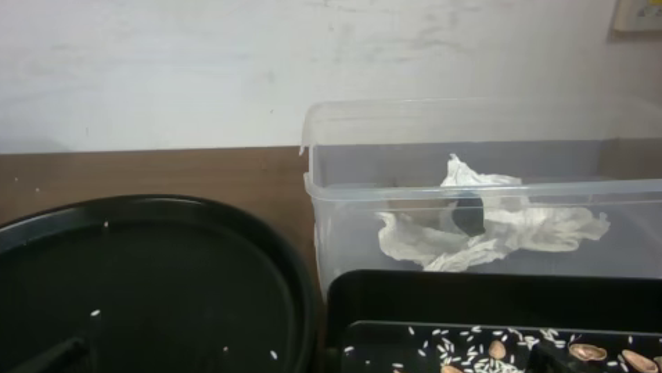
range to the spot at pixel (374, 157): 0.480 m
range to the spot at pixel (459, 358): 0.298 m
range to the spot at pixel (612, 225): 0.308 m
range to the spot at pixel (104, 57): 0.569 m
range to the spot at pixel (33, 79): 0.582 m
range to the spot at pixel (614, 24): 0.554 m
